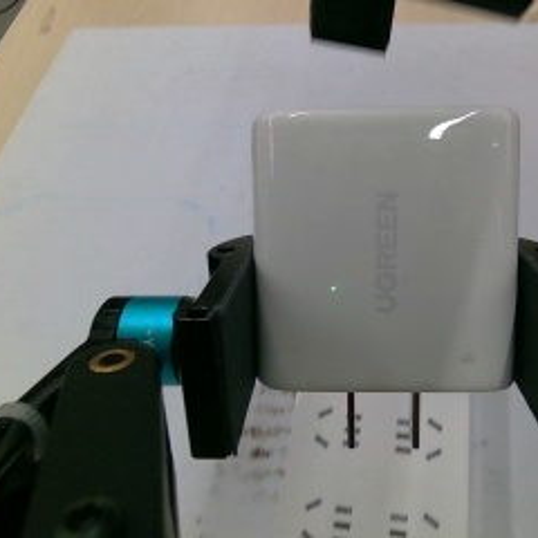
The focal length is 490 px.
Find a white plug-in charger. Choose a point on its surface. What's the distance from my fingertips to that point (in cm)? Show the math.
Where the fingertips would meet: pixel (379, 277), depth ~ 11.2 cm
White plug-in charger: pixel (386, 184), depth ~ 8.4 cm
Forward = object depth - fingertip depth = 8.4 - 11.2 = -2.8 cm
Right of the fingertips ~ -0.1 cm
Down from the fingertips ~ -1.6 cm
Straight-line distance = sqrt(forward**2 + right**2 + down**2) = sqrt((-2.8)**2 + (-0.1)**2 + (-1.6)**2) = 3.2 cm
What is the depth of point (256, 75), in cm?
40.2
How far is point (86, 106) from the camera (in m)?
0.408
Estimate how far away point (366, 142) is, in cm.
8.3
